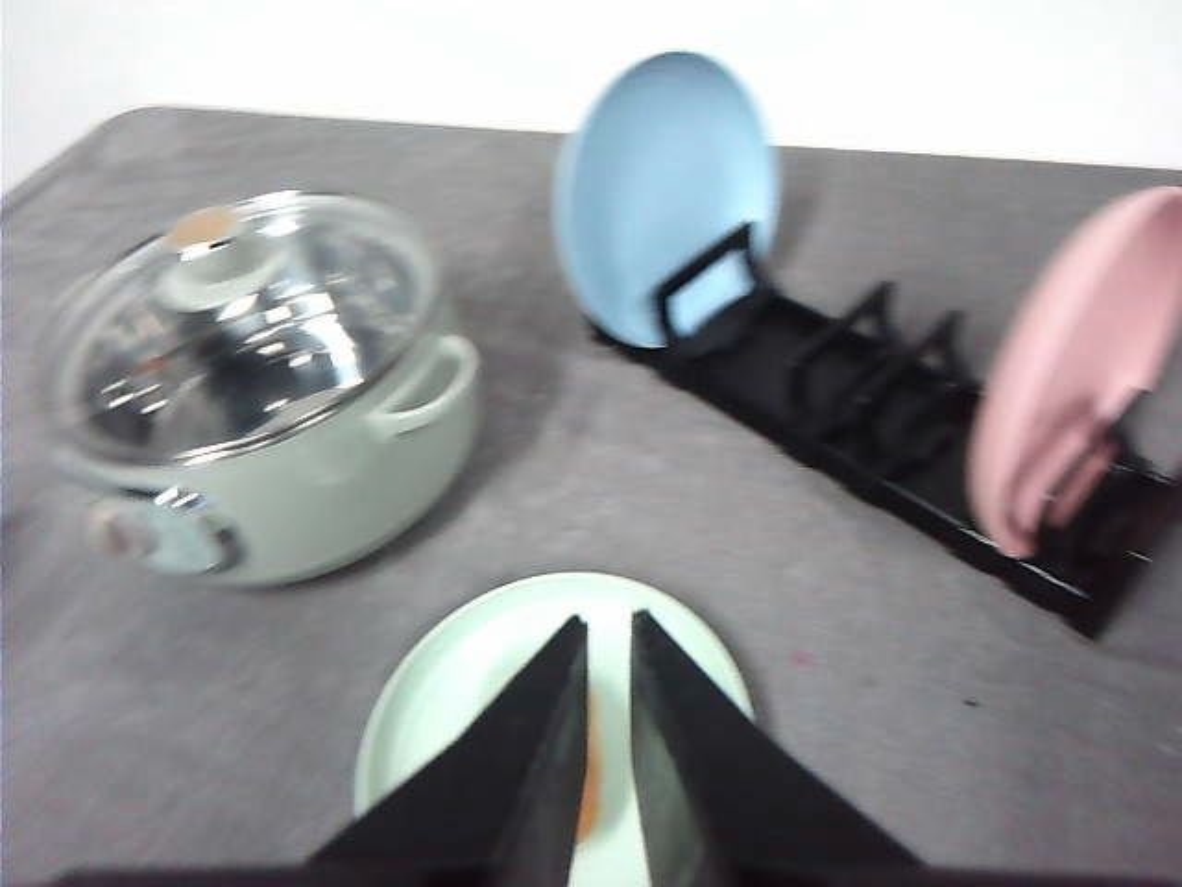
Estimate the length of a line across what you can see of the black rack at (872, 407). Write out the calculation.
Physical size ≈ 12.7 cm
Edges: (845, 487), (951, 313)
Size in the image = √((951 − 845)² + (487 − 313)²) = 204 px
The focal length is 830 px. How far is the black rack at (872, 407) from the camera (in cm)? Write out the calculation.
Depth = focal length × physical size / size in the image = 830 × 12.7 / 204 = 51.7 cm
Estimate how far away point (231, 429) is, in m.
0.576
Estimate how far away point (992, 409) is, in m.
0.391
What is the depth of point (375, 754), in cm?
43.5
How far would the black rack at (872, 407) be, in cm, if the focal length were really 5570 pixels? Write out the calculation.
Depth = focal length × physical size / size in the image = 5570 × 12.7 / 204 = 346.8 cm
